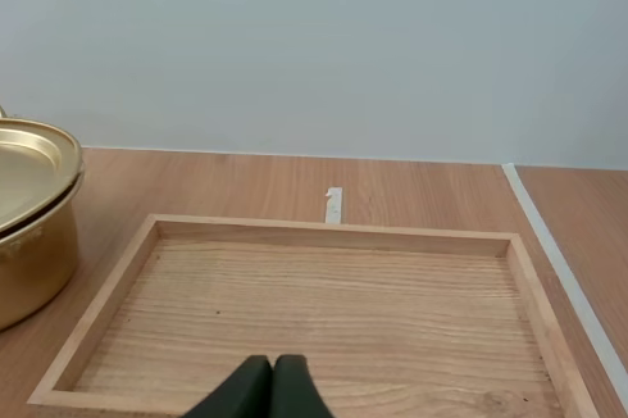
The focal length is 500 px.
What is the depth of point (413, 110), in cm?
45.1
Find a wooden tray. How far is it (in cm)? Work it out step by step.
Location: (428, 336)
Edge pixels: (78, 325), (569, 354)
Size in pixels = sqrt((569 - 78)^2 + (354 - 325)^2) = 492 px
Real size ≈ 25.8 cm
Distance from the camera = focal length * real size / size in pixels = 500 * 25.8 / 492 = 26.2 cm
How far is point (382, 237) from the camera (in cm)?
34.3
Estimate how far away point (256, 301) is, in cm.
30.3
